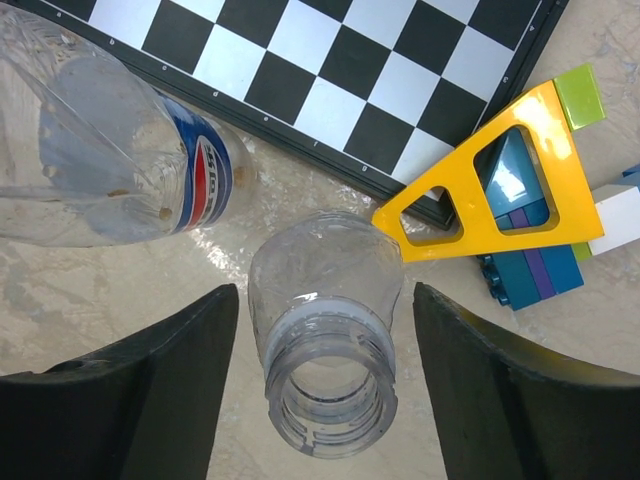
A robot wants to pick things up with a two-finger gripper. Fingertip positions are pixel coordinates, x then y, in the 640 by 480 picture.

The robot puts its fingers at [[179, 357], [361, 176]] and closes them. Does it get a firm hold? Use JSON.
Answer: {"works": false, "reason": "slips"}

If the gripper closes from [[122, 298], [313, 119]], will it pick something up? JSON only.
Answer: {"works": false, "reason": "misses"}

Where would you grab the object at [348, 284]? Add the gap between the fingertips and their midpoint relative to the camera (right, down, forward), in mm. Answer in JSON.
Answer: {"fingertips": [[184, 316], [459, 313]], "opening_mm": 81, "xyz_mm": [-2, 20, 116]}

